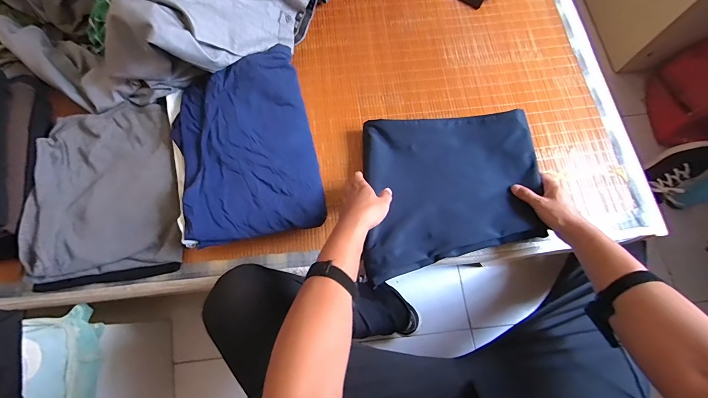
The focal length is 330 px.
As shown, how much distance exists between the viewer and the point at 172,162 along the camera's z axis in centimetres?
64.1

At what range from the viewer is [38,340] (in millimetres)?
507

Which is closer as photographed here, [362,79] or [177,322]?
[362,79]

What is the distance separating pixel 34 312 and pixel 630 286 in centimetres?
96.9

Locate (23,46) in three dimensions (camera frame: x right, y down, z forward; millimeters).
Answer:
(-701, -323, 696)

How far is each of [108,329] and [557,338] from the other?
827 millimetres

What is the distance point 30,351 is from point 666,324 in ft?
2.83

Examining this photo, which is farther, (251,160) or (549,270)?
(549,270)

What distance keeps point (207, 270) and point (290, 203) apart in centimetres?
20.7

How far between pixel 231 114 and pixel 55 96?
0.42 meters

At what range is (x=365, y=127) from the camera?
2.279 feet

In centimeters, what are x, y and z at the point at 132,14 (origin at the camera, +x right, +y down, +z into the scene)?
(-37.6, -31.4, 55.8)

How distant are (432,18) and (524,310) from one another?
2.643ft

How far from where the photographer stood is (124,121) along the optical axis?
69.1cm

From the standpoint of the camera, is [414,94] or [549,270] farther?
[549,270]

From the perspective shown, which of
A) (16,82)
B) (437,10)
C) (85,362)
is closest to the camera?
(85,362)

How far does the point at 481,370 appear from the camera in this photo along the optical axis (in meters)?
0.50

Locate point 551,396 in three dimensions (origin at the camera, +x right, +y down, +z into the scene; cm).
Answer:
(29.5, 29.5, 49.1)

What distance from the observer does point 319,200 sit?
0.62 m

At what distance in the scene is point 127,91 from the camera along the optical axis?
68.0 centimetres

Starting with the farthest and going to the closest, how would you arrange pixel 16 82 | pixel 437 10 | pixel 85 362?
pixel 437 10 > pixel 16 82 > pixel 85 362

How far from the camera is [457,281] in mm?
930

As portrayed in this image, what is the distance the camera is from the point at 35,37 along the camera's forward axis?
0.72 m
